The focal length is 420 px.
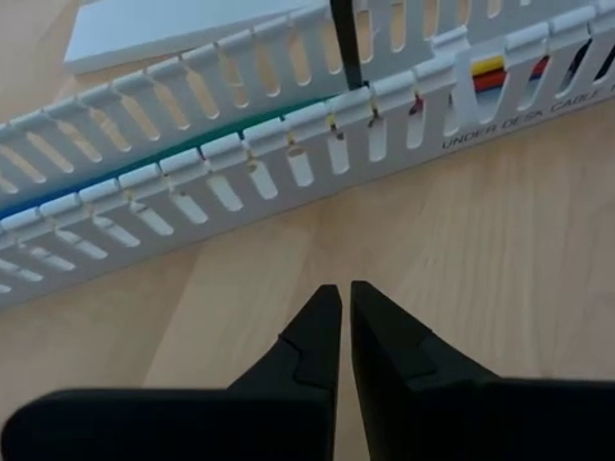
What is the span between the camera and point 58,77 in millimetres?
231

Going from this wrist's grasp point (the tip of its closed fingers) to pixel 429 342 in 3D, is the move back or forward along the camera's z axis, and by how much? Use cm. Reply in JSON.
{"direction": "back", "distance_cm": 3.8}

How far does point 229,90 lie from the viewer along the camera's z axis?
0.169 metres

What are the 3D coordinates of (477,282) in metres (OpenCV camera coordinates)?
(0.056, 0.017, 0.138)

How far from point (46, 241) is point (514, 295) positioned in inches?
6.21

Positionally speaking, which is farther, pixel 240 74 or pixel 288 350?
pixel 240 74

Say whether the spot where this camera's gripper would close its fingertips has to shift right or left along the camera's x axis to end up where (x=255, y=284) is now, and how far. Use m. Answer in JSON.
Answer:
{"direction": "left", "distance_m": 0.028}

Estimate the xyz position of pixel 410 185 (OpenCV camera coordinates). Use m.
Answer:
(0.039, -0.017, 0.158)

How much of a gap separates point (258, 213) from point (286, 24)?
71mm

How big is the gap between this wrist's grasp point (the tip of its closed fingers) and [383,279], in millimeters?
39

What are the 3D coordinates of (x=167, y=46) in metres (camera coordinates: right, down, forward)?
(-0.075, -0.098, 0.221)

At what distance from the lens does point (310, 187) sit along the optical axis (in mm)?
155

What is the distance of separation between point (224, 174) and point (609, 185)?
0.131 meters

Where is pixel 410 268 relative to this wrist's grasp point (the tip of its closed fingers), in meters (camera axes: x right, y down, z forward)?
(0.027, -0.007, 0.035)

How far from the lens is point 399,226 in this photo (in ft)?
0.498

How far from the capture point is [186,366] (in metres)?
0.144

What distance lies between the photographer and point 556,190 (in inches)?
5.76

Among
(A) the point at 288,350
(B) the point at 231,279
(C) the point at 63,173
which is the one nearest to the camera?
(A) the point at 288,350

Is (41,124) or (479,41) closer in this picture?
(41,124)

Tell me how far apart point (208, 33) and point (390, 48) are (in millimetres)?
100

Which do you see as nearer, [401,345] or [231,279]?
[401,345]

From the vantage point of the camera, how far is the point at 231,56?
0.159 meters

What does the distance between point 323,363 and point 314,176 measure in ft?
0.310

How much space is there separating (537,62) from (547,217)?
0.051 metres

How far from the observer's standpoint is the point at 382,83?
0.129 m

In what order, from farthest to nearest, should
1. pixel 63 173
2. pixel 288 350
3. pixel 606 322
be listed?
pixel 63 173 > pixel 606 322 > pixel 288 350

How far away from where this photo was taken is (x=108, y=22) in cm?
24.2
